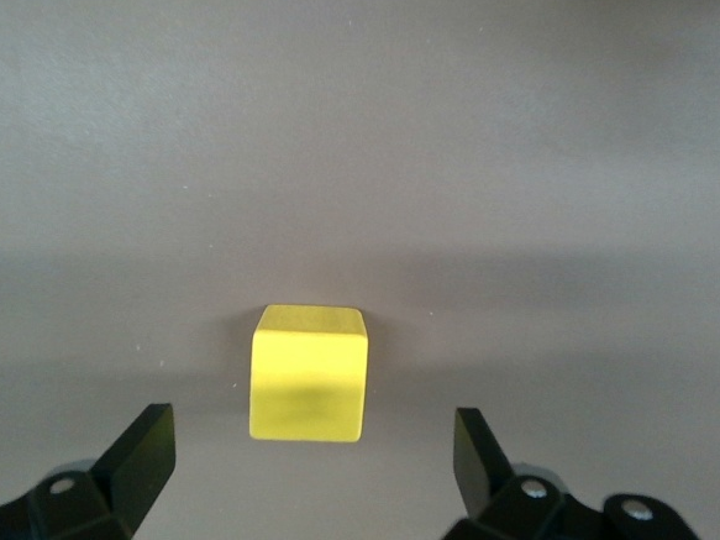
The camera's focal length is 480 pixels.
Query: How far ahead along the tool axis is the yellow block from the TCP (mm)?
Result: ~43 mm.
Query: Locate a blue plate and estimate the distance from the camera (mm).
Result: I can't see the blue plate here.
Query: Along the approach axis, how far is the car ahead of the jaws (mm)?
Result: I can't tell, because I don't see any car.
